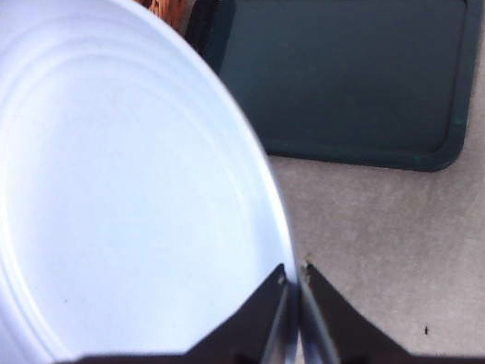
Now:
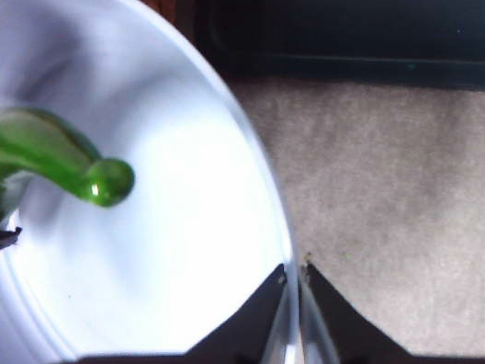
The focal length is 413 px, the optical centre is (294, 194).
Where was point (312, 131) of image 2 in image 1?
hidden
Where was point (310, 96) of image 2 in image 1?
hidden
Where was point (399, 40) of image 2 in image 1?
[281, 133]
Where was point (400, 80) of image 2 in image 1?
[281, 152]
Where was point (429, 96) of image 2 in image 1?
[295, 162]
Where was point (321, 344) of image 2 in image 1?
on the gripper
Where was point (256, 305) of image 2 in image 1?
on the gripper
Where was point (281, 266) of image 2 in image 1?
on the gripper
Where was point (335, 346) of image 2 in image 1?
on the gripper
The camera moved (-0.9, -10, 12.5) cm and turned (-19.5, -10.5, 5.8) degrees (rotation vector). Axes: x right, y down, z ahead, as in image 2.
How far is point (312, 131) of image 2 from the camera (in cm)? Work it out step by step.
Match in image 1: hidden, so can't triangulate
Depth by eye ≈ 22.2 cm
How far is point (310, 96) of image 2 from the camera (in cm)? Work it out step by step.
Match in image 1: hidden, so can't triangulate
Depth by eye ≈ 22.0 cm
